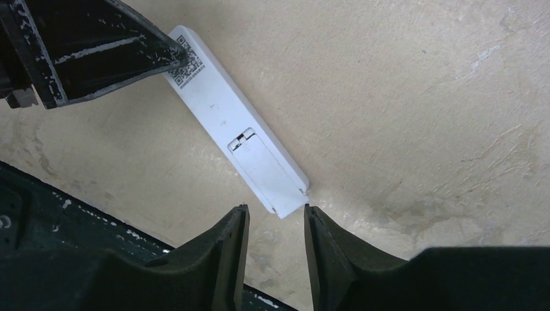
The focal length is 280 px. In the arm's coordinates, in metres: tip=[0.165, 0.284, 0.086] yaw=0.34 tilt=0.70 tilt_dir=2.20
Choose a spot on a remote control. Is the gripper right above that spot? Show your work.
Remote control: pixel (240, 136)
Going straight down, the gripper lands at: (295, 184)
Offset right in the picture ≈ -0.040 m
Offset up in the picture ≈ 0.034 m
Picture right, in the arm's axes = (cos(yaw), sin(yaw)) = (cos(0.34), sin(0.34)) = (0.943, 0.333)
Picture up, in the arm's axes = (-sin(yaw), cos(yaw)) = (-0.333, 0.943)
Move = offset right × picture right + offset up × picture up = -0.040 × (0.943, 0.333) + 0.034 × (-0.333, 0.943) = (-0.049, 0.019) m
Goal = tip + move = (0.165, 0.284) + (-0.049, 0.019) = (0.116, 0.303) m
Distance to move = √((-0.049)² + 0.019²) = 0.053 m
Lined up (within 0.02 m)? 0.053 ≥ 0.02, so no
